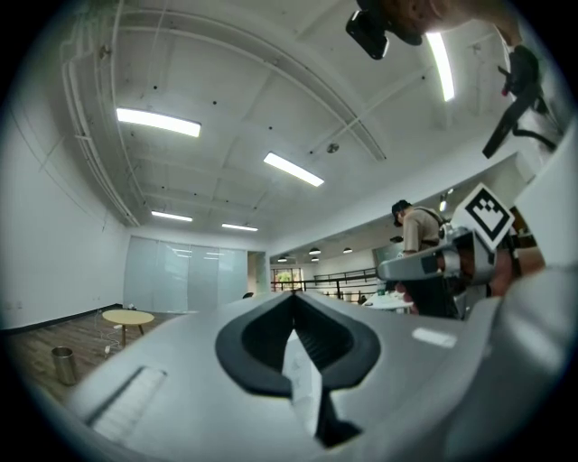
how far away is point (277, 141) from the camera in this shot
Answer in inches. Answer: 93.8
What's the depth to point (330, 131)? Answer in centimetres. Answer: 219.7
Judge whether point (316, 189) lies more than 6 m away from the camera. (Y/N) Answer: N.
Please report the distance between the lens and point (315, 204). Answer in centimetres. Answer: 398.6
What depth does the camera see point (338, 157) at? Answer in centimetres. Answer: 278.5
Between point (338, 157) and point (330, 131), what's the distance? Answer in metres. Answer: 0.711
